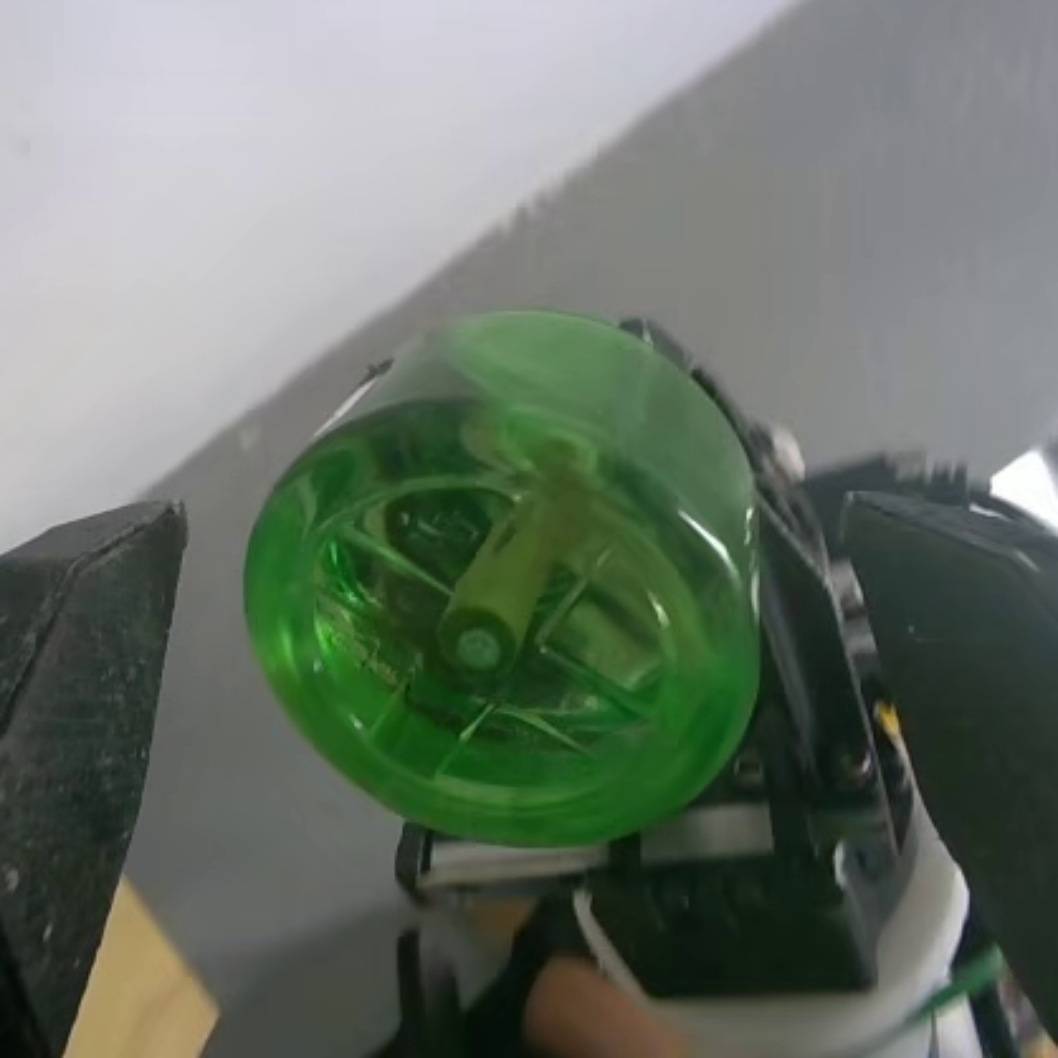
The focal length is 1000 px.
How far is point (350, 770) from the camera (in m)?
0.092
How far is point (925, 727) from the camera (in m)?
0.087
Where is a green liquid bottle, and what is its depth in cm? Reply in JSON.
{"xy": [499, 570], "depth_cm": 8.8}
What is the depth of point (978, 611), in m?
0.079
